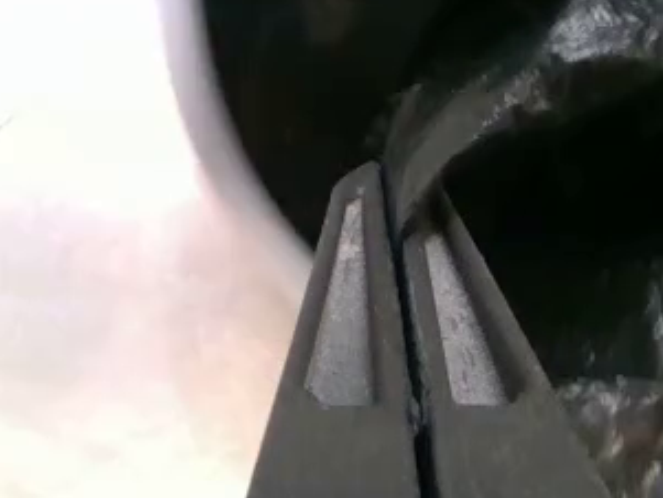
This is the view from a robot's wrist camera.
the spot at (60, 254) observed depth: 16 inches
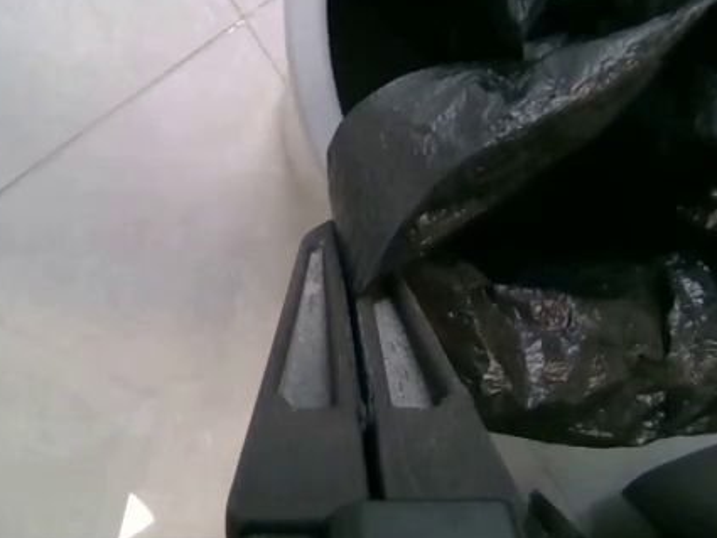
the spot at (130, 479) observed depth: 16 inches
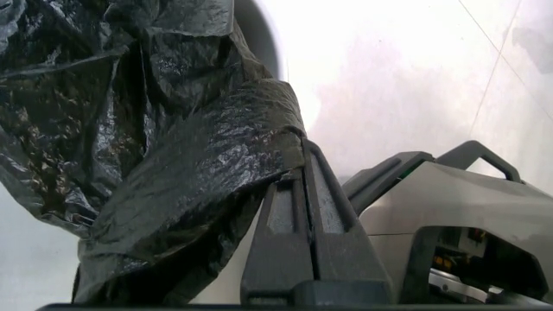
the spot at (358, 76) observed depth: 23 inches
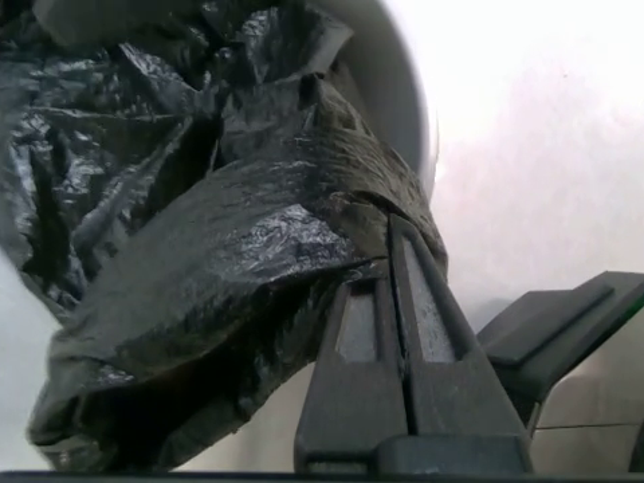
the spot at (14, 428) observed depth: 15 inches
